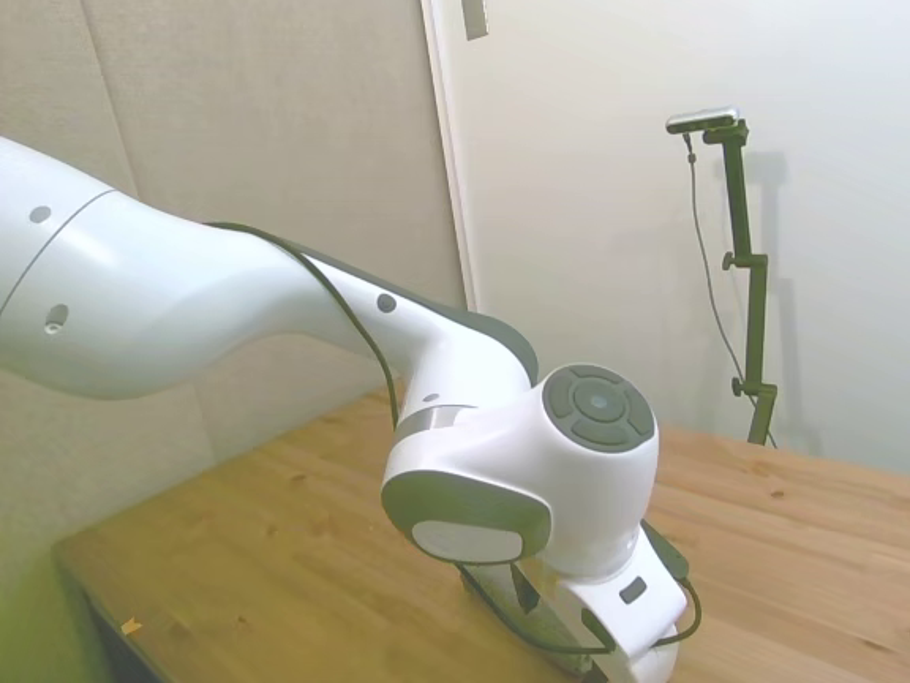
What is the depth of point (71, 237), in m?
0.318
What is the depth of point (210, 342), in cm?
34.3
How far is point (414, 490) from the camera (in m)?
0.378
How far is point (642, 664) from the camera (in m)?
0.431
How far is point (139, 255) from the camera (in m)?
0.315
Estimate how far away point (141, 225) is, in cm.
32.6
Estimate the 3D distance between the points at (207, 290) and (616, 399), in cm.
24.2
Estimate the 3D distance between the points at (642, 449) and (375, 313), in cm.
20.4
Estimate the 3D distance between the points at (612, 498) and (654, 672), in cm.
16.5
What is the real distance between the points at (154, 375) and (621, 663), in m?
0.378
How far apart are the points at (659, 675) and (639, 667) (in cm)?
3.2
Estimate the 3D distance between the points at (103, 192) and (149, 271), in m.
0.055
